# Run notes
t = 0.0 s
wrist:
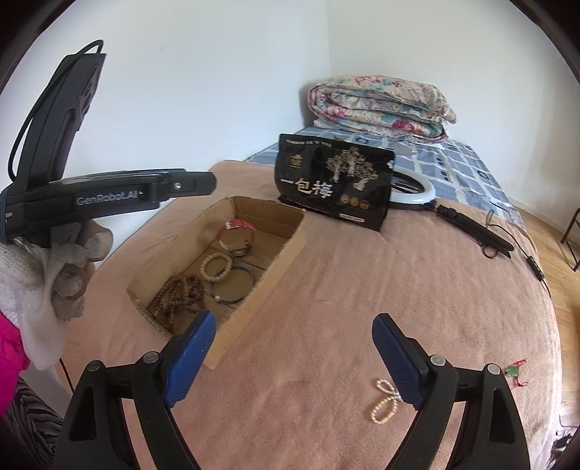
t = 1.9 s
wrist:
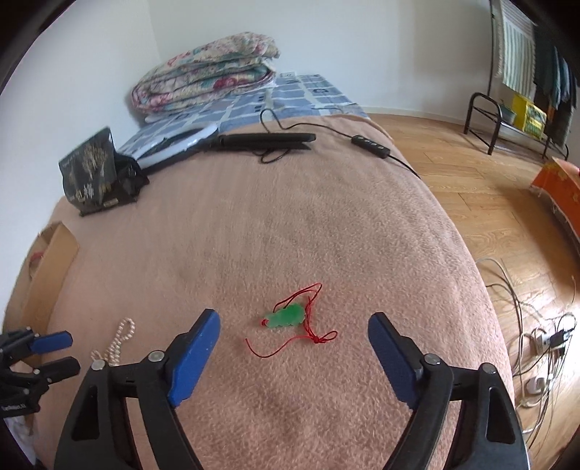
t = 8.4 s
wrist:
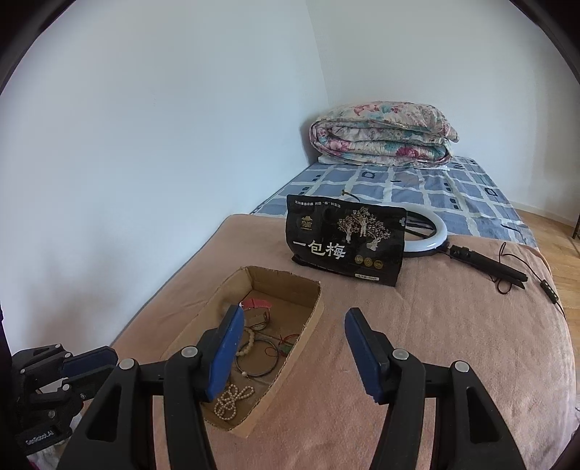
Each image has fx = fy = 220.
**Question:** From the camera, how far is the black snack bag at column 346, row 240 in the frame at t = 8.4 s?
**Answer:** That's 407 millimeters.

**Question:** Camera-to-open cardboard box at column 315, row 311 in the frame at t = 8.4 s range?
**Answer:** It's 318 millimeters away.

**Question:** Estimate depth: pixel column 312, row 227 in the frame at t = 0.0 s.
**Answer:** The camera is 419 millimeters from pixel column 312, row 227 in the frame at t = 0.0 s.

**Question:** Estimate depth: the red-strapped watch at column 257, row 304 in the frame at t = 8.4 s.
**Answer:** The red-strapped watch at column 257, row 304 in the frame at t = 8.4 s sits about 339 millimeters away.

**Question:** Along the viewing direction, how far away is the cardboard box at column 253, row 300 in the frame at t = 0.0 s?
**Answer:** Roughly 257 millimeters from the viewpoint.

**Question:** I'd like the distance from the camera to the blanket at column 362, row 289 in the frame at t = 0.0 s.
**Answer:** 306 millimeters, roughly.

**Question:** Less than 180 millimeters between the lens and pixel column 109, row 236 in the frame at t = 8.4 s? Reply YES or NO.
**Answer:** NO

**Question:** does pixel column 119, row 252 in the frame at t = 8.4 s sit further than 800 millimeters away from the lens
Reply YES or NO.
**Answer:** NO

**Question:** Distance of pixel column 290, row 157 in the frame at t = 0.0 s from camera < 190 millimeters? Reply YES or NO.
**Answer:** NO

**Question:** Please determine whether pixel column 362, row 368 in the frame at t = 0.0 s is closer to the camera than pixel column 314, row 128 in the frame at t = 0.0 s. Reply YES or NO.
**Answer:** YES

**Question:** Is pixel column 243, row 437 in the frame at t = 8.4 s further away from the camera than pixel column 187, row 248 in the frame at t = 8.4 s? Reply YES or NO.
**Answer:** NO

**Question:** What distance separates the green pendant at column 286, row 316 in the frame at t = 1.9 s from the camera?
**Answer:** Looks like 168 millimeters.

